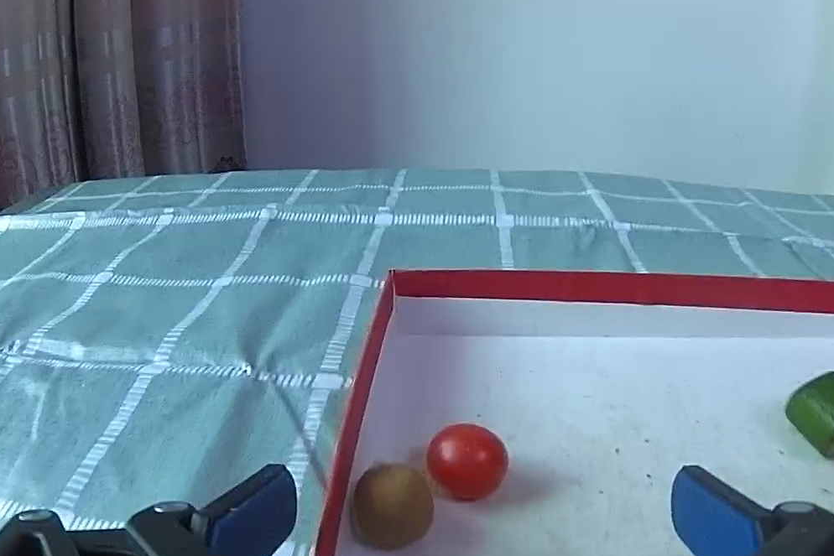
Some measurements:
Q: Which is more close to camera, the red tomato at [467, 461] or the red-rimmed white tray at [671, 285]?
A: red tomato
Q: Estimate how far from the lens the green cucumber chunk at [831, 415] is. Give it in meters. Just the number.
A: 0.230
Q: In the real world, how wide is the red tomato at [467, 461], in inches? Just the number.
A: 1.1
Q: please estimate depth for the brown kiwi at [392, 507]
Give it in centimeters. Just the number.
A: 18.4
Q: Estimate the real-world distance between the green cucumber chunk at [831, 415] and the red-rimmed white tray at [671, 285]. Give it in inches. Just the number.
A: 4.5
